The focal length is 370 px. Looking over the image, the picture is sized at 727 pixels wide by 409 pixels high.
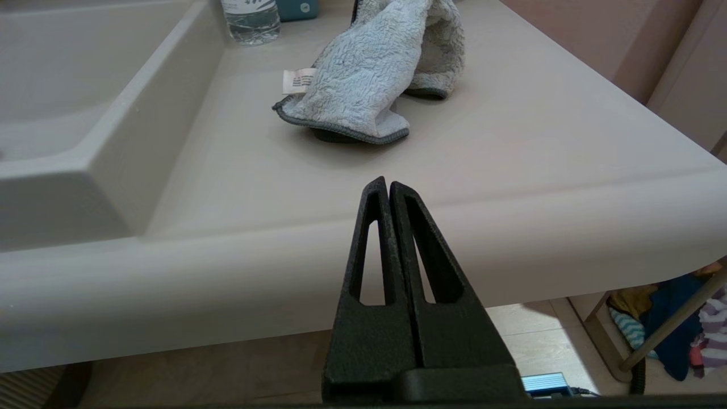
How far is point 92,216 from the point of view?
0.682 ft

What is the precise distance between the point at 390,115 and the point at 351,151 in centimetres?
4.0

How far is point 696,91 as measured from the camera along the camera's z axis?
0.617 metres

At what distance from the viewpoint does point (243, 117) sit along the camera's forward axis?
320 mm

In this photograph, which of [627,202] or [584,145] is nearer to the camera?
[627,202]

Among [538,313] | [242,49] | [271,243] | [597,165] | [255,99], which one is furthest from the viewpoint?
[538,313]

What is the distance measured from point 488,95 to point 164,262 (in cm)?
28.4

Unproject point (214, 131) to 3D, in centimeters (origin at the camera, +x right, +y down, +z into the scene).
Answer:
(-12.8, -6.3, 30.7)

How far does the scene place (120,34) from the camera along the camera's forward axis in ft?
1.427

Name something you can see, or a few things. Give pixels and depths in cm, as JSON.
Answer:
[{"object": "towel", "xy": [369, 73], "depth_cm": 25.2}]

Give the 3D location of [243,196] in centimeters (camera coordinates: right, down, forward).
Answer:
(-8.2, -0.7, 24.7)

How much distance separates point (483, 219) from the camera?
0.715 feet

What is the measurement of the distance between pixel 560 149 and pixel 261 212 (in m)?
0.214

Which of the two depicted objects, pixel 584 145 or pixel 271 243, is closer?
pixel 271 243

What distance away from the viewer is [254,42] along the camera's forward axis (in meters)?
0.441

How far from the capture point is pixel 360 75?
0.824 feet

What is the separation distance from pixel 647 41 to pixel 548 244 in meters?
0.651

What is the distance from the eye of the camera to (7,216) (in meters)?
0.202
